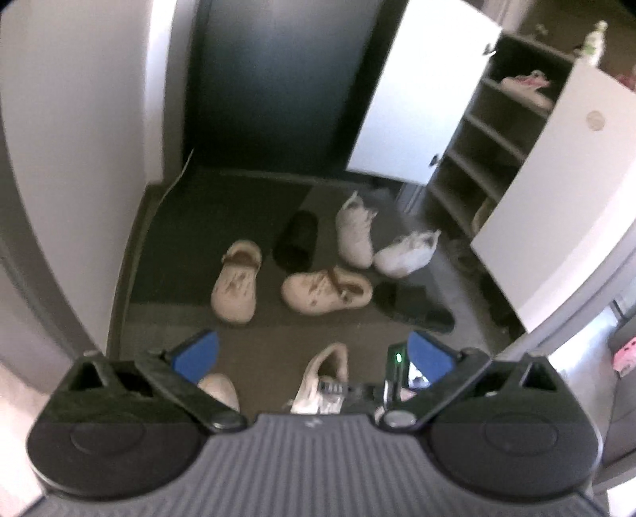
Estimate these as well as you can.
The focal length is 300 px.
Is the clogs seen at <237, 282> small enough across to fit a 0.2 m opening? yes
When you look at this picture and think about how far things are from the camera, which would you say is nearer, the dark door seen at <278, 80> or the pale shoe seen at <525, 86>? the pale shoe
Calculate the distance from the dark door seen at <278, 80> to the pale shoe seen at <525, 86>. 0.860 m
